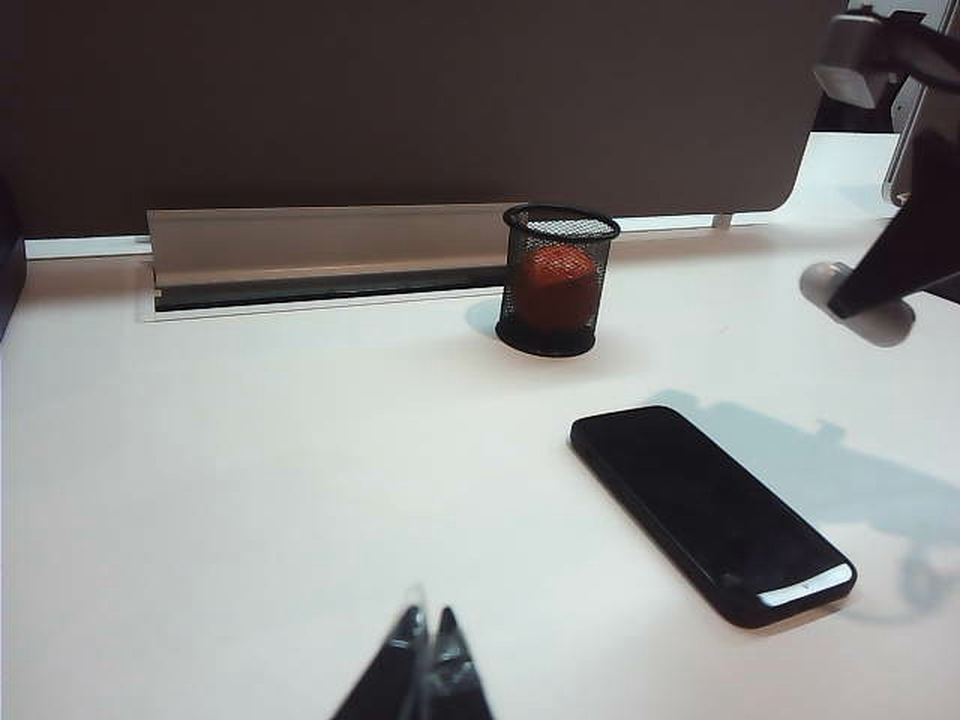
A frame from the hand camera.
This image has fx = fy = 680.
The approach-axis offset between the TCP and the red ball is sixteen inches.
The separation between the fingertips and the phone located at x=755, y=558 measures eleven inches.
In the left-right direction, the red ball is displaced from the claw by two inches right.
